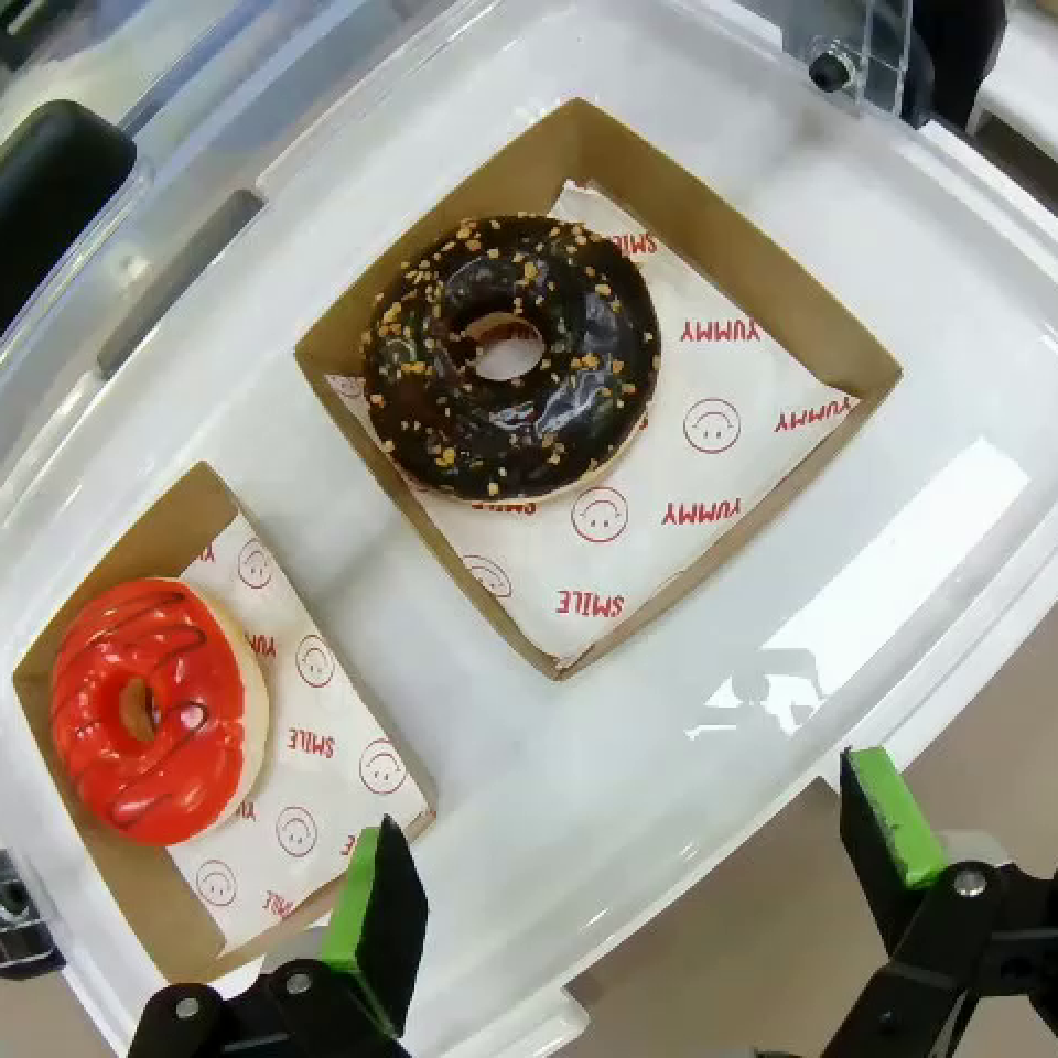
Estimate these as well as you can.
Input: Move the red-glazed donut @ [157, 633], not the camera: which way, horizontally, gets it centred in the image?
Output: Right.
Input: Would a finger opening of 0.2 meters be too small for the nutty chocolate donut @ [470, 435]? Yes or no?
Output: No.
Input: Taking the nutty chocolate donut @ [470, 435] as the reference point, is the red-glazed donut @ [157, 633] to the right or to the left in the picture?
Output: Left.
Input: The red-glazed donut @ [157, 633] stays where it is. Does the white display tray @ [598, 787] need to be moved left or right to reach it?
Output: Left.
